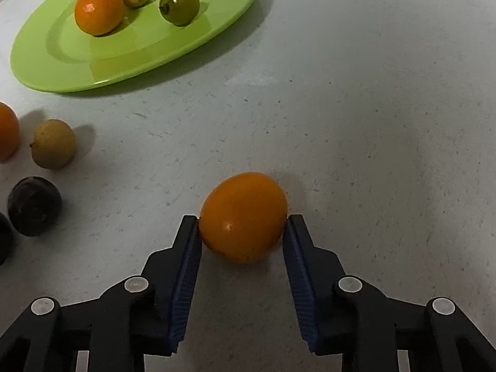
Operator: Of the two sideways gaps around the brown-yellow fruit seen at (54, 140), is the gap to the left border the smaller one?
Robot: yes
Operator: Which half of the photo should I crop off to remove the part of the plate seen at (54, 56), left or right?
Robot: left
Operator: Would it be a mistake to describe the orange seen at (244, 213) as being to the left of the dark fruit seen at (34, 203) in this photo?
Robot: yes
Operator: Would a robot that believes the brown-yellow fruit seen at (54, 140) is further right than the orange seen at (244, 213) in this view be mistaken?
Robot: yes
